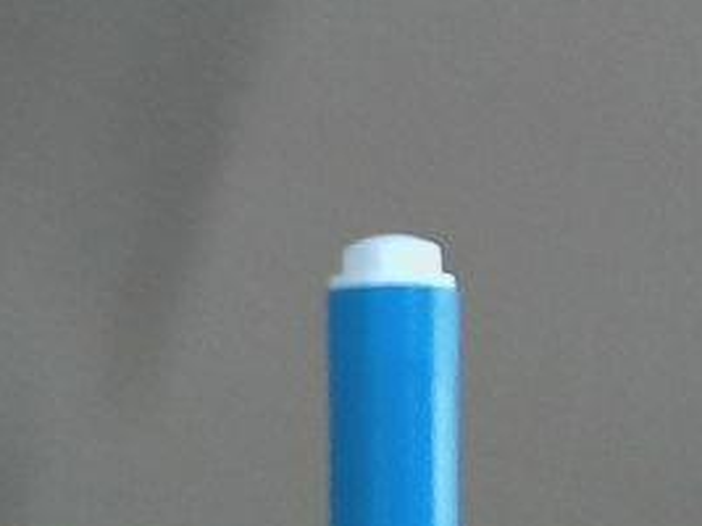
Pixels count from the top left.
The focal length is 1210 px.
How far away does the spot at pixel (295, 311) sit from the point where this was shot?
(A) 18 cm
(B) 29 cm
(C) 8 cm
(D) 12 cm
(B) 29 cm

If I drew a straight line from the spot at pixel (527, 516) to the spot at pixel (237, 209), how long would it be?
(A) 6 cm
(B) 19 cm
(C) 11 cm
(C) 11 cm

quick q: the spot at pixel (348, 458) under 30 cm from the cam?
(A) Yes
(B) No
(A) Yes

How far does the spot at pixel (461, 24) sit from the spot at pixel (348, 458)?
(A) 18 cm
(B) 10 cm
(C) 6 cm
(A) 18 cm

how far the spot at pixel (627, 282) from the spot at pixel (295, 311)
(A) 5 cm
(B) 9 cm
(B) 9 cm

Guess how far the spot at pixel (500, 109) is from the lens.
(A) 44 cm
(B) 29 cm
(B) 29 cm

